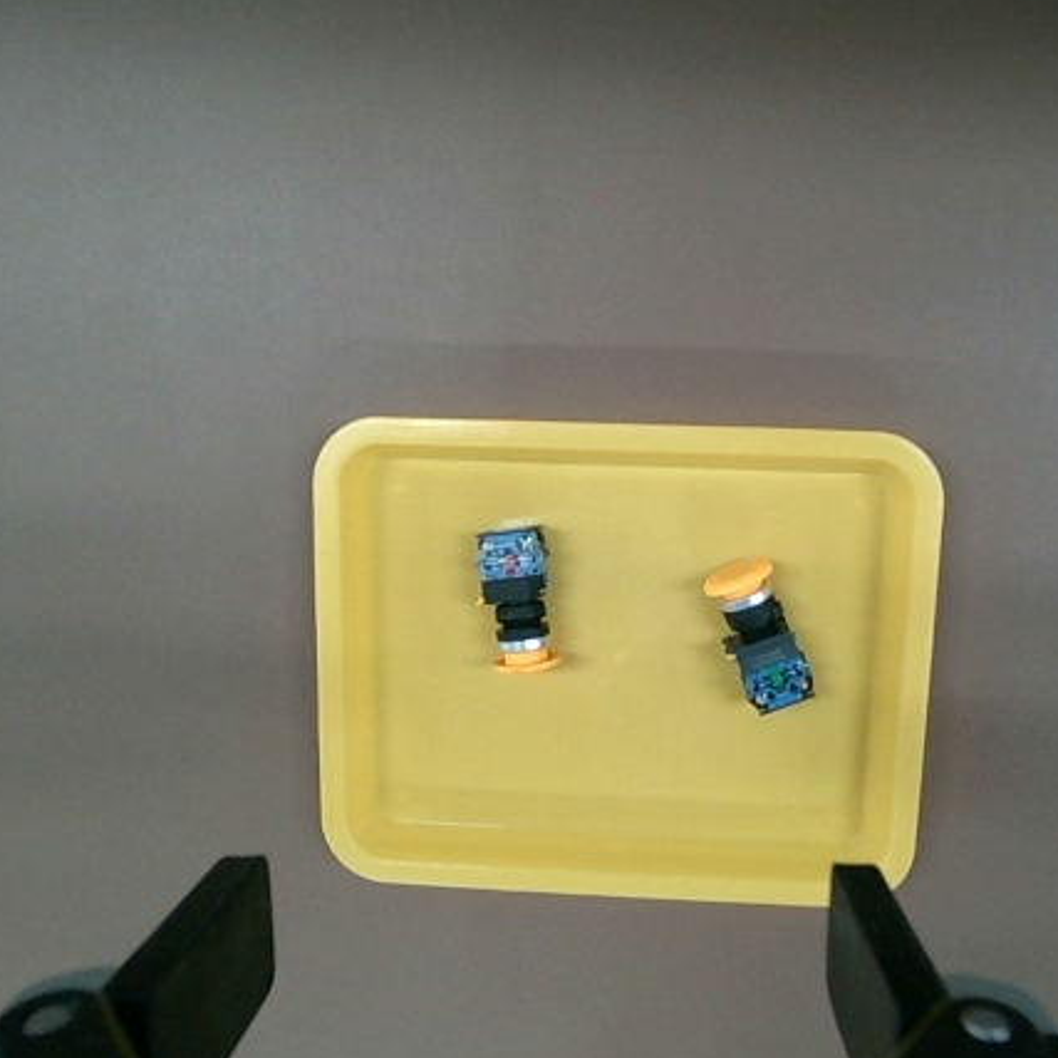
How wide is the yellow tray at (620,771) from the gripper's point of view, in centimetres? 32.9cm, roughly.
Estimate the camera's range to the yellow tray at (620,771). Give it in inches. Approximately 21.9in.
